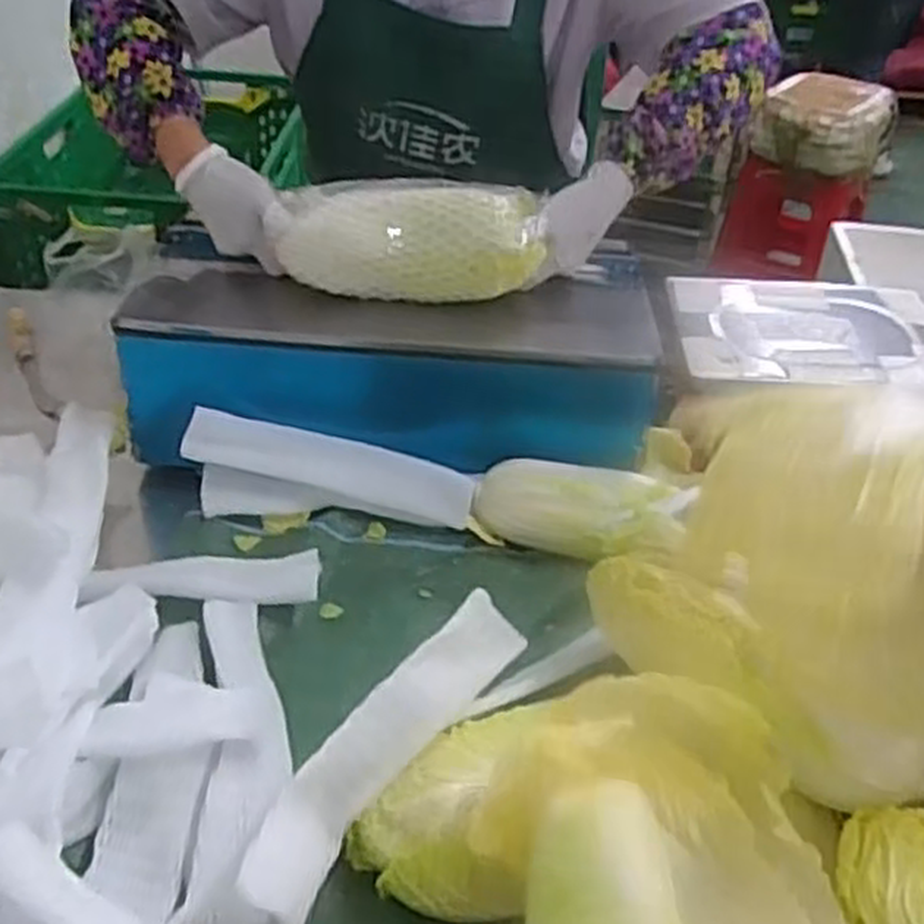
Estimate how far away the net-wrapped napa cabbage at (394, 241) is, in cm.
89.1
